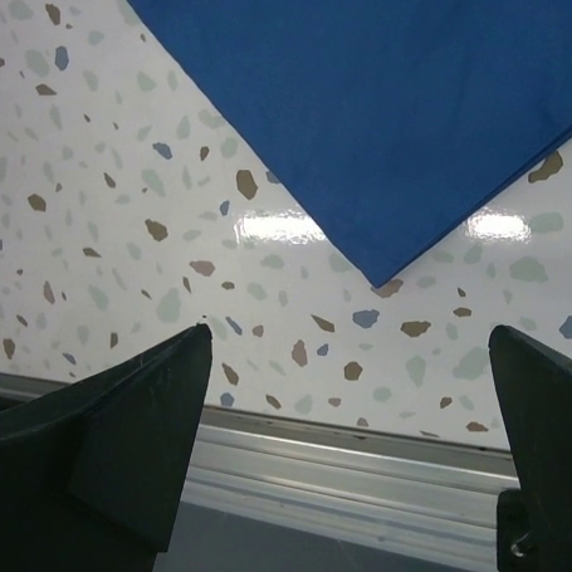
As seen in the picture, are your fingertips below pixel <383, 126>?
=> yes
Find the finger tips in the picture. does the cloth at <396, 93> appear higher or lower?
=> higher
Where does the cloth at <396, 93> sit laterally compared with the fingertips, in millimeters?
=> 23 mm right
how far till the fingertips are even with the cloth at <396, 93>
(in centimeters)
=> 15.2 cm
